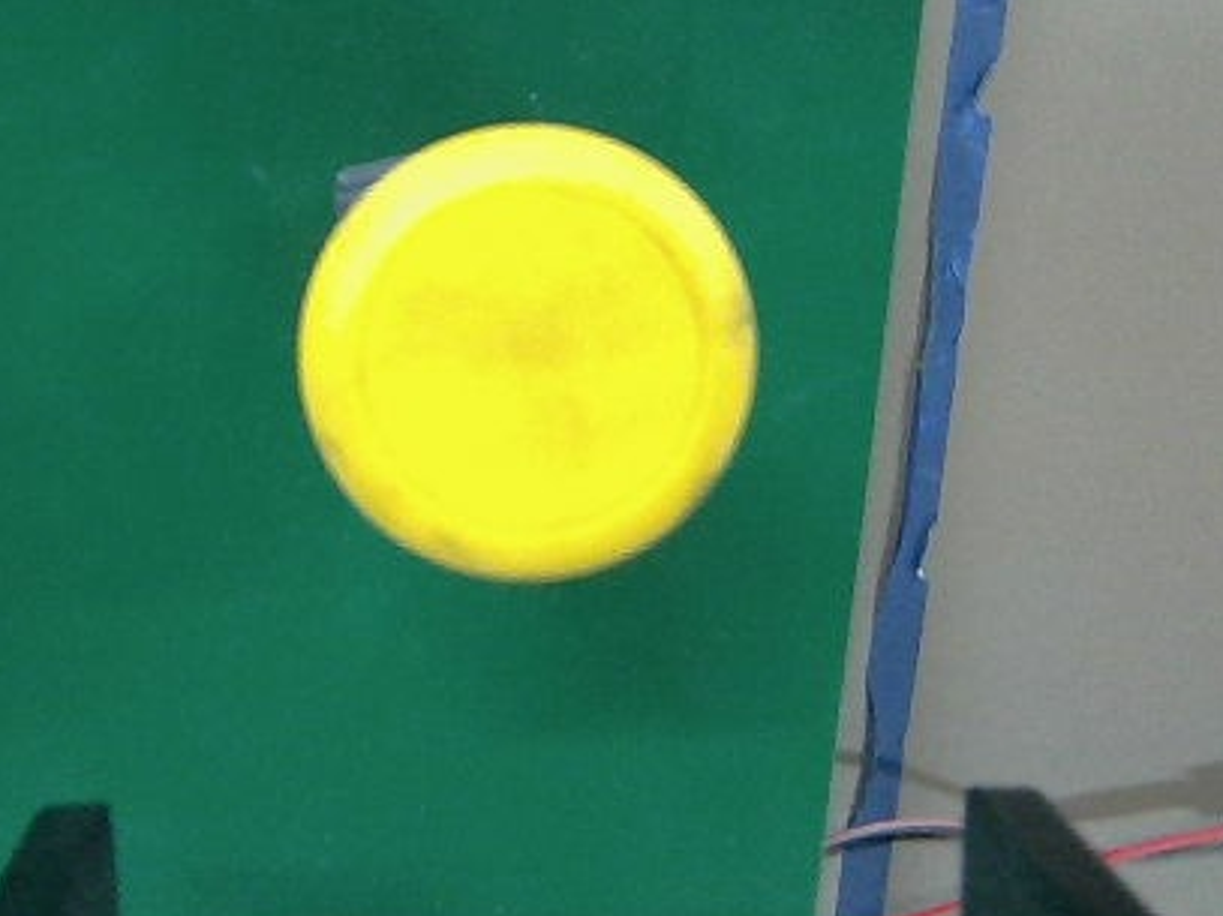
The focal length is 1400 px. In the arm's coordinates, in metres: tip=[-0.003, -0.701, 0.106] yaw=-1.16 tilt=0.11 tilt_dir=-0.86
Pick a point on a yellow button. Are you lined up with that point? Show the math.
Yellow button: pixel (524, 310)
Spot straight below the gripper: (483, 709)
Gap right in the image ≈ -0.002 m
Gap up in the image ≈ 0.061 m
Image right, in the arm's axes = (cos(yaw), sin(yaw)) = (cos(-1.16), sin(-1.16)) = (0.399, -0.917)
Image up, in the arm's axes = (-sin(yaw), cos(yaw)) = (0.917, 0.399)
Move = gap right × image right + gap up × image up = -0.002 × (0.399, -0.917) + 0.061 × (0.917, 0.399) = (0.055, 0.026) m
Target = tip + move = (-0.003, -0.701) + (0.055, 0.026) = (0.052, -0.675) m
Length of the move = √(0.055² + 0.026²) = 0.061 m
Lined up (within 0.02 m)? 0.061 ≥ 0.02, so no
